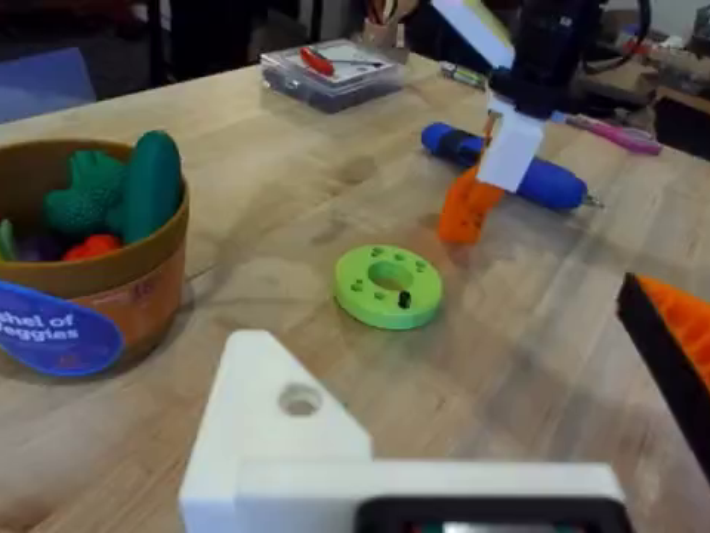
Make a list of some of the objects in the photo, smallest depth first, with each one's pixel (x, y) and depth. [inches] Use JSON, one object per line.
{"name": "green toy cucumber", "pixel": [151, 194], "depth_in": 12.4}
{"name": "red toy tomato", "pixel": [96, 246], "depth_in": 12.8}
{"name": "green toy broccoli", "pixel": [79, 210], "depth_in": 13.0}
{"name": "green plastic ring", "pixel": [383, 286], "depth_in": 17.5}
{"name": "blue screwdriver", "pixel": [550, 185], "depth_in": 23.2}
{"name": "clear plastic box", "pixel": [361, 74], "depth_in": 29.5}
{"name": "pink pen", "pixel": [638, 141], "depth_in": 31.9}

